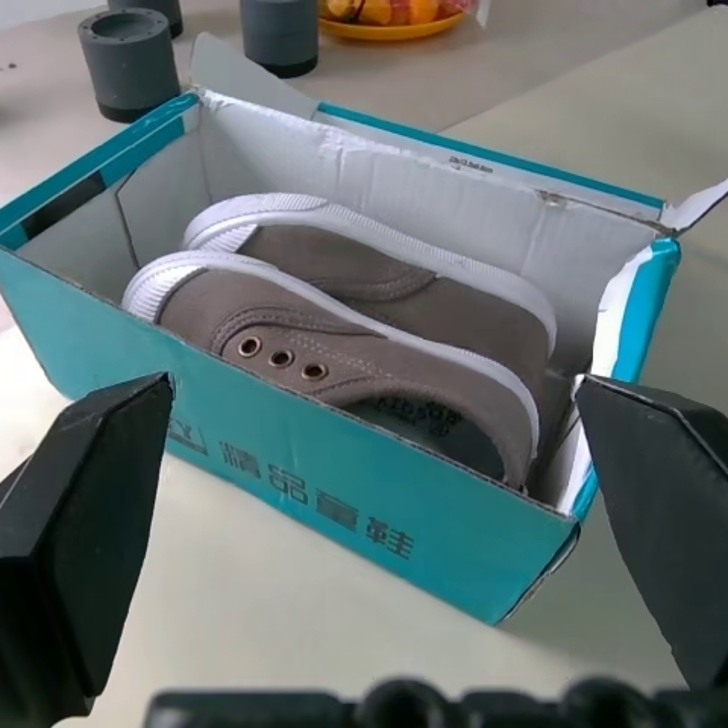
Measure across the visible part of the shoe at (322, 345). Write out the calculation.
Actual size ≈ 14.9 cm
Edges: (146, 268), (538, 439)
Size in pixels = √((538 - 146)² + (439 - 268)²) = 428 px
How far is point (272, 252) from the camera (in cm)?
23.7
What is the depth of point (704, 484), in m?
0.069
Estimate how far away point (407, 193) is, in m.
0.258
